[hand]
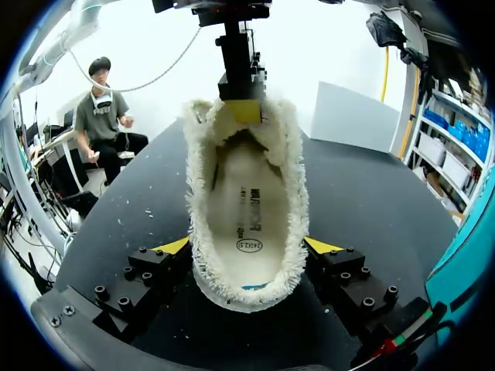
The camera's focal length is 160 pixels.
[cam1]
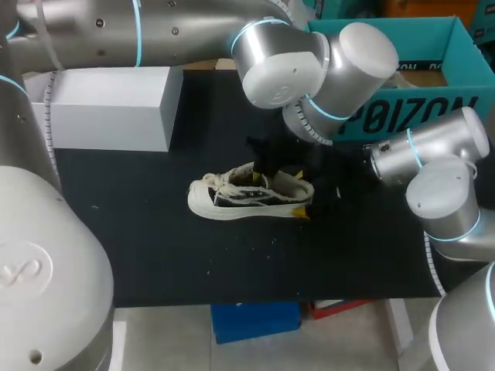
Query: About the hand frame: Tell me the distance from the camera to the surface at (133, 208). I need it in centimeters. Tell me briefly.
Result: Looks like 15.0 centimetres.
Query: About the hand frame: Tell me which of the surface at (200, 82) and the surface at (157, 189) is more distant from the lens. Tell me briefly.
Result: The surface at (200, 82) lies farther out.
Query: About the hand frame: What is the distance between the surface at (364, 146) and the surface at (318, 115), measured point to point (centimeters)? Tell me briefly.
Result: I'd say 17.1 centimetres.
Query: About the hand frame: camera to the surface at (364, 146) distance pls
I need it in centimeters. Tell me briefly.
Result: About 35.6 centimetres.
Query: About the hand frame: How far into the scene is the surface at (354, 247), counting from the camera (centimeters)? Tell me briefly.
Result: 12.2 centimetres from the camera.
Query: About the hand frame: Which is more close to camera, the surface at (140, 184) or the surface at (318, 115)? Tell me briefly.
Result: The surface at (140, 184).
